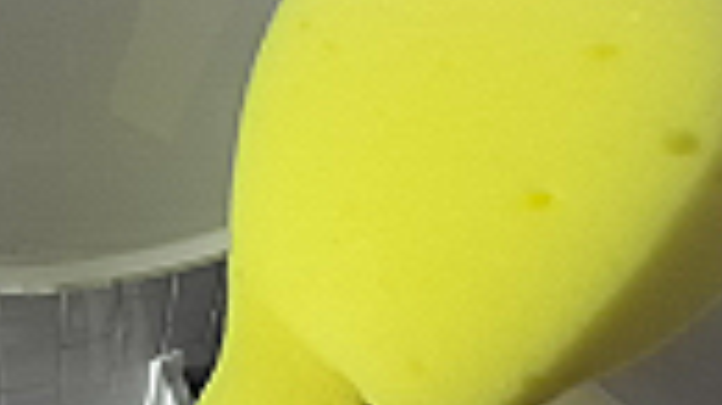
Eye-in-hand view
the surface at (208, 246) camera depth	31.9 centimeters
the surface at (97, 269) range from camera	29.4 centimeters
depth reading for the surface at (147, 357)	81.5 centimeters
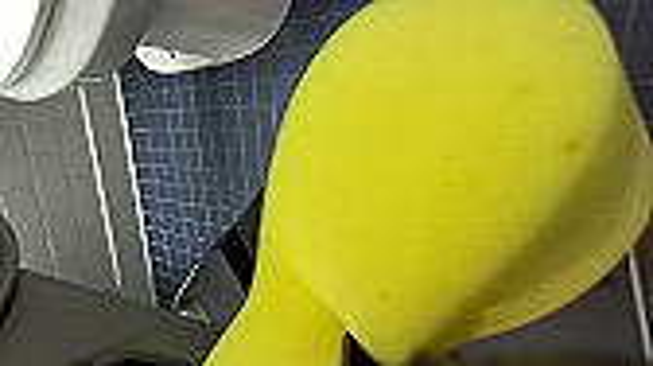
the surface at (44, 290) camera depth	24.1 centimeters
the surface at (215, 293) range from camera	55.5 centimeters
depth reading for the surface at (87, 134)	100.0 centimeters
